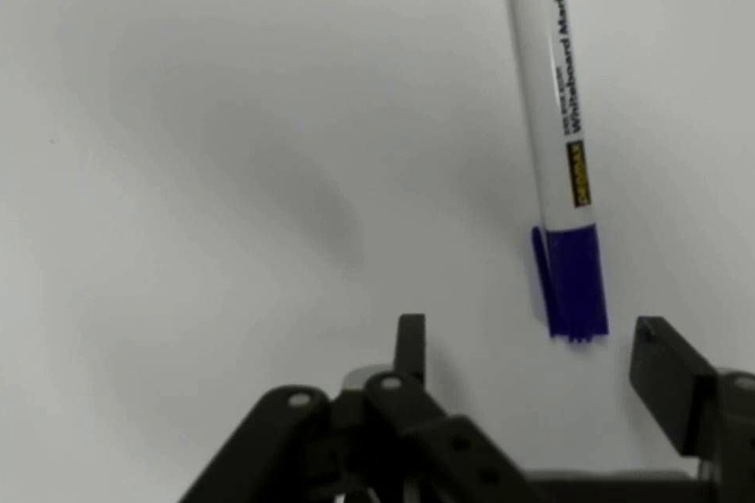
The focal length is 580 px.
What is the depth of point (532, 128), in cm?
18.6
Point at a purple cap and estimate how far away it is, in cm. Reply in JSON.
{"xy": [580, 285], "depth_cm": 18.9}
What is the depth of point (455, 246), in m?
0.20
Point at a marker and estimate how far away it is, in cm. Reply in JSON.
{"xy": [558, 118], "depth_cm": 18.3}
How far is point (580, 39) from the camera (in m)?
0.18
